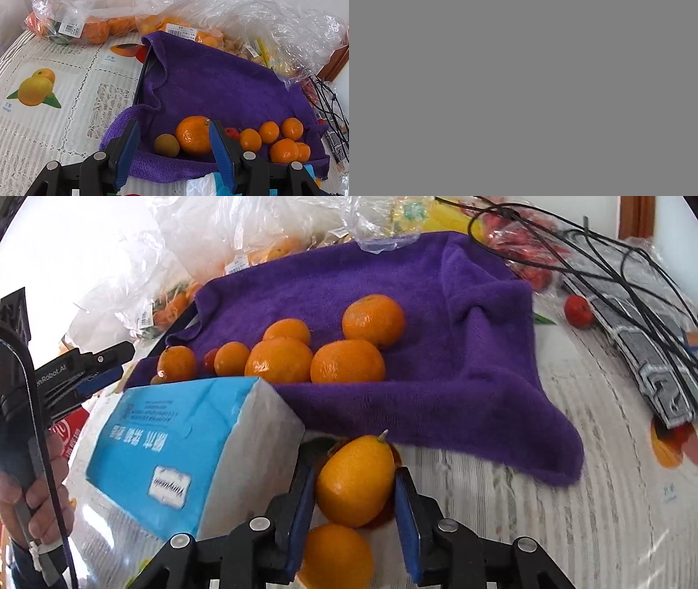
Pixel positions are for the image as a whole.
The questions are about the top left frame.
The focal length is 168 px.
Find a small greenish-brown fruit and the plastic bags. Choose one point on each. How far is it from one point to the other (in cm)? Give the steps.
Small greenish-brown fruit: pixel (167, 145), depth ~ 15.4 cm
Plastic bags: pixel (128, 0), depth ~ 17.2 cm
Difference in the image plane ~ 16.1 cm
Depth difference = 17.2 - 15.4 = 1.8 cm
Distance = sqrt(difference in the image plane**2 + depth difference**2) = sqrt(16.1**2 + 1.8**2) = 16.2 cm
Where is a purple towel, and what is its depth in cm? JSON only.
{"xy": [226, 82], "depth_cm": 28.3}
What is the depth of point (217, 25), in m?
0.27
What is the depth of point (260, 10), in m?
0.24
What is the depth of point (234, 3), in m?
0.23
